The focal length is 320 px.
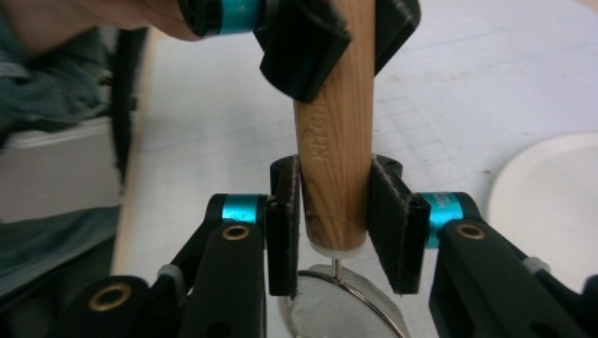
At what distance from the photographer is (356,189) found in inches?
3.53

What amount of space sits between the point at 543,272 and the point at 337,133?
0.169 ft

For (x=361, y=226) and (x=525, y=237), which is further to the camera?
(x=525, y=237)

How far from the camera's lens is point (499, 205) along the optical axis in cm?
19.6

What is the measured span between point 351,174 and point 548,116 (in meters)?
0.26

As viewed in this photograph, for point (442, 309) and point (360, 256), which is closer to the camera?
point (442, 309)

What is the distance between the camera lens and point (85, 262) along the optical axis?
26.7cm

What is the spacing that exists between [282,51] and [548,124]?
275 mm

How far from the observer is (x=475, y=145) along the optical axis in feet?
0.80

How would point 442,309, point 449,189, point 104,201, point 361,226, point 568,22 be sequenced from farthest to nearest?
point 104,201 → point 568,22 → point 449,189 → point 361,226 → point 442,309

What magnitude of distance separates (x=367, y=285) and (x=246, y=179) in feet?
0.38

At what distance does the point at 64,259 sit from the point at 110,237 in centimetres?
3.6

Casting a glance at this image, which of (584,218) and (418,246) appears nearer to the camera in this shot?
(418,246)

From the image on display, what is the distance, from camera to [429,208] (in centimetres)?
7.0

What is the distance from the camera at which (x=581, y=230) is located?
0.595 feet

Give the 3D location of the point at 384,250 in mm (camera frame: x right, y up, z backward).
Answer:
(23, -22, -84)

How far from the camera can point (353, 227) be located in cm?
9.4

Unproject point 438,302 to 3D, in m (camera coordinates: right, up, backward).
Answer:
(0.031, -0.030, -0.070)

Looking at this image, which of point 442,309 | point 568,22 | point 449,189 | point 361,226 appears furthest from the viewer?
point 568,22

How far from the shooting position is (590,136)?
225 mm

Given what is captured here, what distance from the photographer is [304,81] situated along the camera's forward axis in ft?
0.23

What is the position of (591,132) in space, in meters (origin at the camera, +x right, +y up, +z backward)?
(0.214, 0.027, -0.227)

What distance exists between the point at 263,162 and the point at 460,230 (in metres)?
0.19
